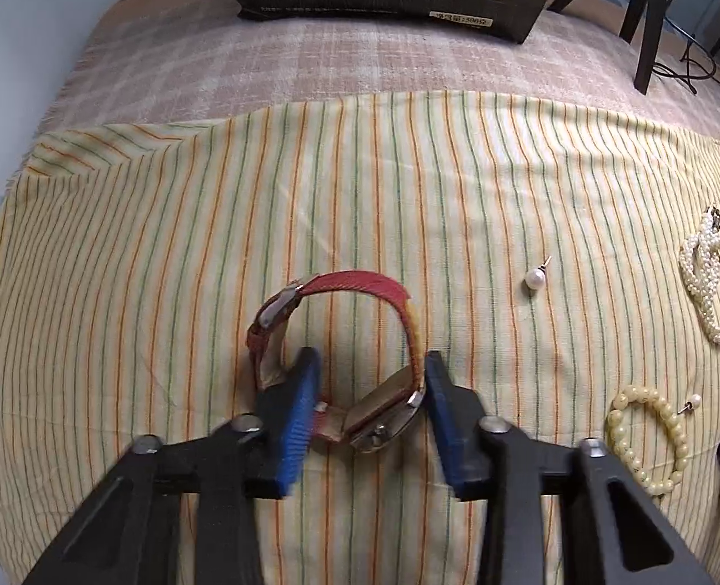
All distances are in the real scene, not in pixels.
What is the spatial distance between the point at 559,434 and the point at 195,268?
0.165 meters

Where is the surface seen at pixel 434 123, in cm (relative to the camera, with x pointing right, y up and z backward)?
(3.7, 8.5, -15.4)

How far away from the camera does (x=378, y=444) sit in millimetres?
108

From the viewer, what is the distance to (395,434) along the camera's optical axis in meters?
0.107

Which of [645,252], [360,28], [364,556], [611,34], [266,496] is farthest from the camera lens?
[611,34]

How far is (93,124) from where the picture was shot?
6.50 inches

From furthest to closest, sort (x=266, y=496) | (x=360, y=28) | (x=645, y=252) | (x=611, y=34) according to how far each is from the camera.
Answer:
(x=611, y=34)
(x=360, y=28)
(x=645, y=252)
(x=266, y=496)

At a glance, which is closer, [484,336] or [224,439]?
[224,439]

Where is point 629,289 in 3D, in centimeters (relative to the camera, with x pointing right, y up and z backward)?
(13.2, -0.1, -13.0)

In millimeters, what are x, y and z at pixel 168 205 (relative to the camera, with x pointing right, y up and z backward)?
(-91, 40, -140)

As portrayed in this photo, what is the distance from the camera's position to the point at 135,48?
0.193 meters

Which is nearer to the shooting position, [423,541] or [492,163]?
[423,541]

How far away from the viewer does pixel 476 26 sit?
180 mm

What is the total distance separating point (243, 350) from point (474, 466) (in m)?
0.091

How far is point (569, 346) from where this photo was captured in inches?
4.88

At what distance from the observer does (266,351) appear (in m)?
0.112

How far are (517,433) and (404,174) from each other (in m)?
0.115

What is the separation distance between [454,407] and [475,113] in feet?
0.486

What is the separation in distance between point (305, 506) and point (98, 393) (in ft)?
0.334

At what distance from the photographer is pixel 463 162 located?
0.147 metres

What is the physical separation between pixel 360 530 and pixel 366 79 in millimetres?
217

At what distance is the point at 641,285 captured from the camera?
0.130 metres
